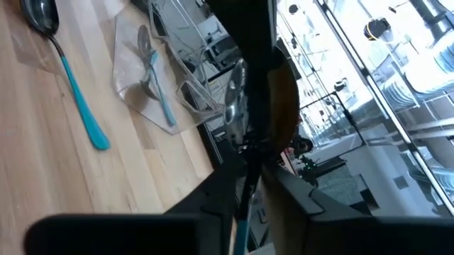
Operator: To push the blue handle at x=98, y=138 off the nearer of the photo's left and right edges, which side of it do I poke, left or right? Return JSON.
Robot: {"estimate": "right"}
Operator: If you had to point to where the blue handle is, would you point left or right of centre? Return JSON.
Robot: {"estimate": "left"}
